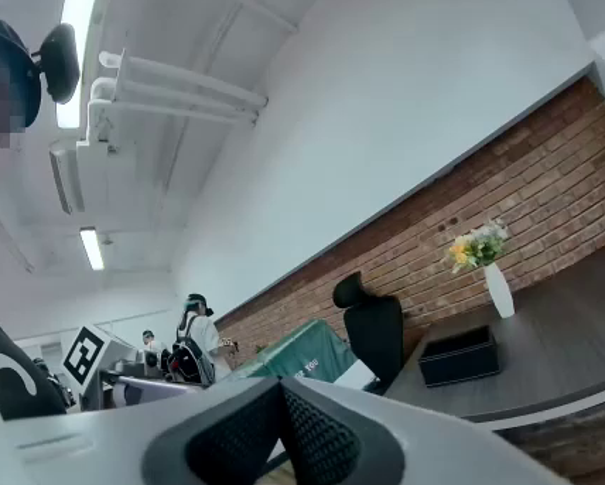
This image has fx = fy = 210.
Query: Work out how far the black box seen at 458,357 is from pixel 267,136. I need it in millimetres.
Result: Just about 1832 millimetres.
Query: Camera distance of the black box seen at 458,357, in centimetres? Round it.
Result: 43 centimetres or so.
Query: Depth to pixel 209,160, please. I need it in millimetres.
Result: I'd say 2351 millimetres.
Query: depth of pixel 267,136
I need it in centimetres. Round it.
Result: It's about 169 centimetres away.
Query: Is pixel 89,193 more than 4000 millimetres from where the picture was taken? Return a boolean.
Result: false
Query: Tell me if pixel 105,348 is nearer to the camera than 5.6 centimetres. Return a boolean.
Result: false
